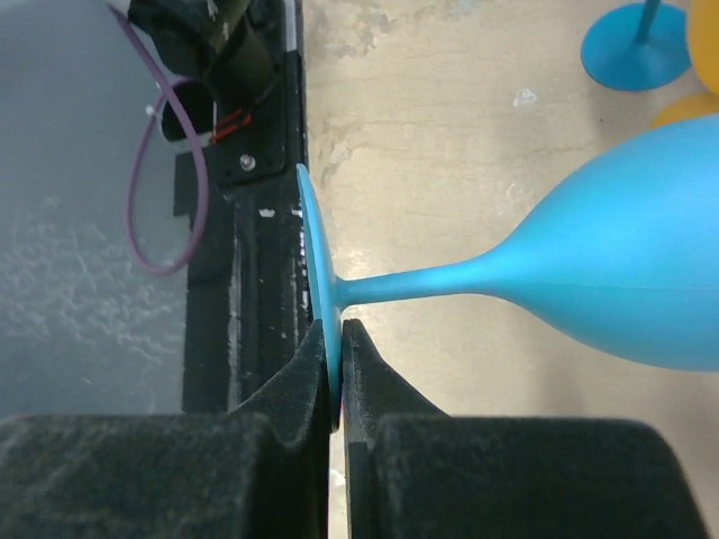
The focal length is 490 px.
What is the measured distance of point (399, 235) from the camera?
375mm

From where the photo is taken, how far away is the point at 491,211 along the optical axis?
35.8 centimetres

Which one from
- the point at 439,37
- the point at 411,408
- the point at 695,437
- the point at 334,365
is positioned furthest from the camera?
the point at 439,37

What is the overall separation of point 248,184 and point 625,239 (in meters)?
0.35

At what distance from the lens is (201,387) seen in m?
0.38

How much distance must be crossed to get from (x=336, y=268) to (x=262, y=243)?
0.233 ft

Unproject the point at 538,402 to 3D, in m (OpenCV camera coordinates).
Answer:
(0.114, 0.085, 0.311)

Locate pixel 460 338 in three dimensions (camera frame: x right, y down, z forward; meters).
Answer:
(0.069, 0.048, 0.339)

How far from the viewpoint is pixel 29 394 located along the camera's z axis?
1.418 feet

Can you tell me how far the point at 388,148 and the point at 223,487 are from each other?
0.39 m

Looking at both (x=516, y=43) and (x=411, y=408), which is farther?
(x=516, y=43)

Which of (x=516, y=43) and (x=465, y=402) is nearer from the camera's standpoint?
(x=465, y=402)

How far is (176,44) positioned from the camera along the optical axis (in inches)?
13.36

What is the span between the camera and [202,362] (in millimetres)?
387

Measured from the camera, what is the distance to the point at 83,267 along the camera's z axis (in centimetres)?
45.6

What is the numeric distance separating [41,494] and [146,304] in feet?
1.40

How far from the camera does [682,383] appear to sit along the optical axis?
0.29m
